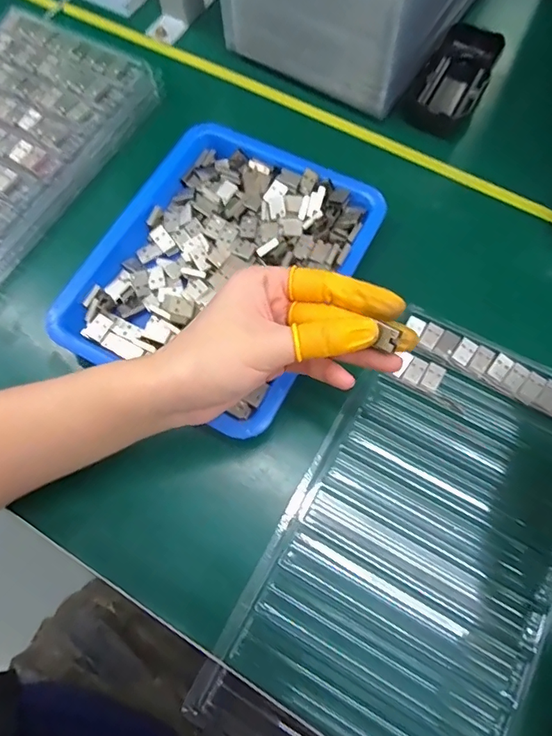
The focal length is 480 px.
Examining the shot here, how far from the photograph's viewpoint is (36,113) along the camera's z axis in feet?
1.280

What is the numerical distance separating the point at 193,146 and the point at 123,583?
32.6 cm

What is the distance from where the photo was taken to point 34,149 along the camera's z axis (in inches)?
14.96

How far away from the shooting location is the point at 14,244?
1.193ft

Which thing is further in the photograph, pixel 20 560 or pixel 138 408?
pixel 20 560

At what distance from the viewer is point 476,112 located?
41.5 centimetres

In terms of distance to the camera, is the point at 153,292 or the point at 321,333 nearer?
the point at 321,333

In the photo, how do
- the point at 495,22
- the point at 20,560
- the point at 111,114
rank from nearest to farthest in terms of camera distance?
the point at 111,114
the point at 495,22
the point at 20,560

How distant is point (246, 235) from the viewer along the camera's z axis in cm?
36.2

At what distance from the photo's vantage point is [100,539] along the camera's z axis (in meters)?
0.310

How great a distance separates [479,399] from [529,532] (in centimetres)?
9.1

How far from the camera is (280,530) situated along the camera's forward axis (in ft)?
0.983

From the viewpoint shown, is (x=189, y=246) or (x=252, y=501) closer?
(x=252, y=501)

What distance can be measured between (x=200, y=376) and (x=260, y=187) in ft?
0.661

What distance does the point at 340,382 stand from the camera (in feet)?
0.799

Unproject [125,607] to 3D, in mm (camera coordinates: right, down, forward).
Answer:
(-141, 224, 446)

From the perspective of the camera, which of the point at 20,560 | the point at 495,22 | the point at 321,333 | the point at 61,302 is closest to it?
the point at 321,333

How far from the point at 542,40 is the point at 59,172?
1.492ft

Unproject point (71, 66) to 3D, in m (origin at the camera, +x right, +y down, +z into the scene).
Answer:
(-0.175, -0.258, 0.408)

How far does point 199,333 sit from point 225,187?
0.582ft

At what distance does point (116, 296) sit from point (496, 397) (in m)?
0.276

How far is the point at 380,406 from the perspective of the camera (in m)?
0.322

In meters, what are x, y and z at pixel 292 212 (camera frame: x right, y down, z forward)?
(0.013, -0.120, 0.368)
